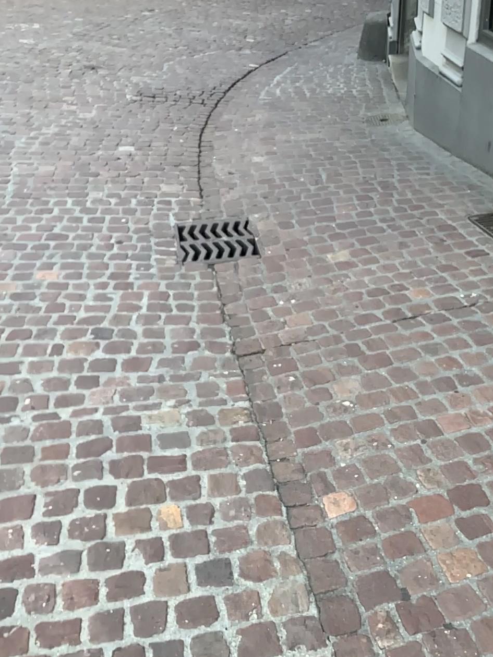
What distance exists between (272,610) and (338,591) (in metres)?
0.17

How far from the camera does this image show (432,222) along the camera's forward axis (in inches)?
159

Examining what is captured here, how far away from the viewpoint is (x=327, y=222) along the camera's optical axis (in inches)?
163

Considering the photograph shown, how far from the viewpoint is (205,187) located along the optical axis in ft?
15.2

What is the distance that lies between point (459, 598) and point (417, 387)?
0.91 metres

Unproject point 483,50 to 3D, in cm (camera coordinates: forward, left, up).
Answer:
(436, -126, 148)

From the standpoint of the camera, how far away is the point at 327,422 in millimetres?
2642

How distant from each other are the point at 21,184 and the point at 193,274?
4.85 ft

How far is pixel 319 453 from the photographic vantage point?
8.22 feet

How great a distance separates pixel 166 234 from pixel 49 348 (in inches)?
45.8

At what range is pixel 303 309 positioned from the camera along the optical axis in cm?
335

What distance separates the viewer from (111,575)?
208 centimetres

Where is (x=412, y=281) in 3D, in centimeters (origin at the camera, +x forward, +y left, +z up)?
(347, -69, 19)

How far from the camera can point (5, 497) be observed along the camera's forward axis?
92.4 inches

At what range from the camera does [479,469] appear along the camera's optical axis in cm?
236

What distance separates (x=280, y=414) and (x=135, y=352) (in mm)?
658

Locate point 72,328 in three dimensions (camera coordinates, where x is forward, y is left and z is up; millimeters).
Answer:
(3229, 658, 0)

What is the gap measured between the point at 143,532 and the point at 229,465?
1.18 ft
